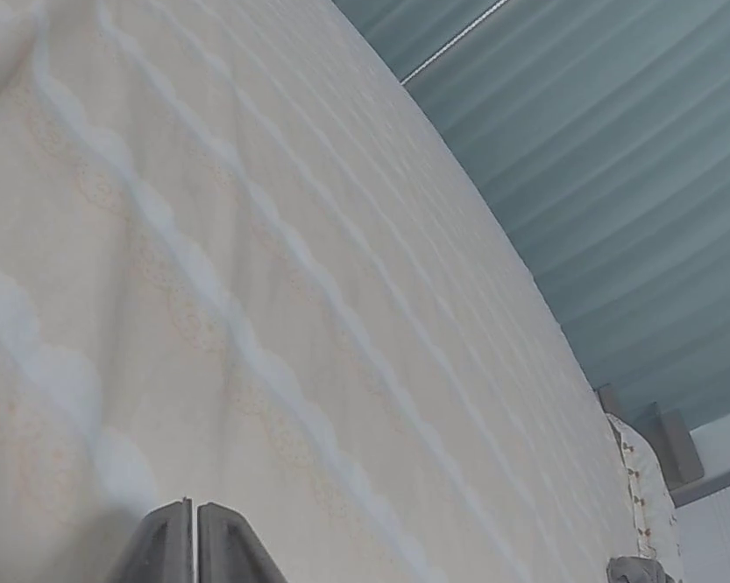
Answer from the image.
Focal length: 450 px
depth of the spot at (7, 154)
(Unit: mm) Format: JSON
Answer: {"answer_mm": 113}
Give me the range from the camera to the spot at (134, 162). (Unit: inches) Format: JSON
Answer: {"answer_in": 6.5}
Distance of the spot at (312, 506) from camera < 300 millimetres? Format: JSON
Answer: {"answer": true}
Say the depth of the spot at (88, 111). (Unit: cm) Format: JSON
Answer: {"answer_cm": 15.6}
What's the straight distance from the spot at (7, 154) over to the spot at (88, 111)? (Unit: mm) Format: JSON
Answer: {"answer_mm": 53}
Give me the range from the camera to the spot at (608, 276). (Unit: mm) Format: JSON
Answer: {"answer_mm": 1570}
